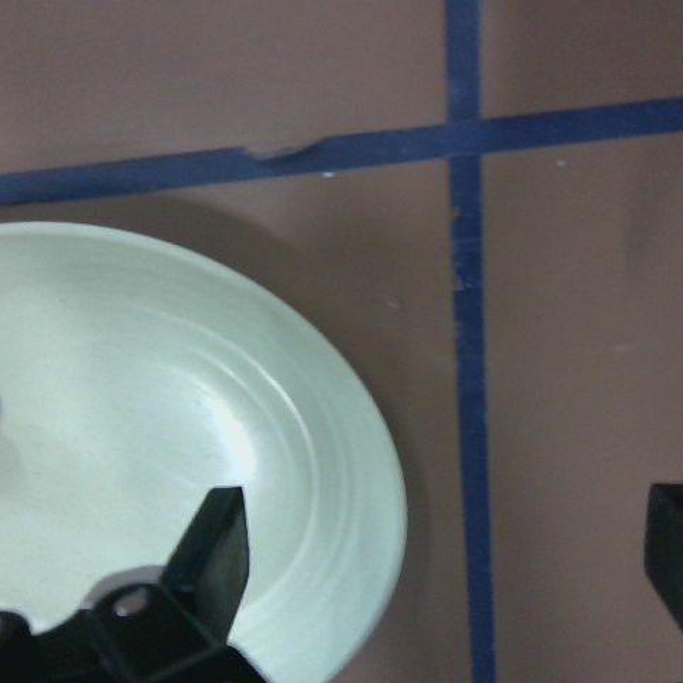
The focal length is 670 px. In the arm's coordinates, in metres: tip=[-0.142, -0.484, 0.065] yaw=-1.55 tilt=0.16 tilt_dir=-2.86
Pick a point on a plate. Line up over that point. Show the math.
Plate: at (134, 377)
Where the gripper would land: (427, 386)
Offset right in the image ~ -0.093 m
Offset up in the image ~ 0.010 m
Image right, in the arm's axes = (cos(yaw), sin(yaw)) = (cos(-1.55), sin(-1.55)) = (0.021, -1.000)
Image up, in the arm's axes = (-sin(yaw), cos(yaw)) = (1.000, 0.021)
Move = offset right * image right + offset up * image up = -0.093 * (0.021, -1.000) + 0.010 * (1.000, 0.021) = (0.008, 0.093) m
Goal = tip + move = (-0.142, -0.484) + (0.008, 0.093) = (-0.134, -0.391) m
Length of the move = sqrt(0.008**2 + 0.093**2) = 0.093 m
Lined up to begin with (within 0.02 m)? 0.093 >= 0.02, so no
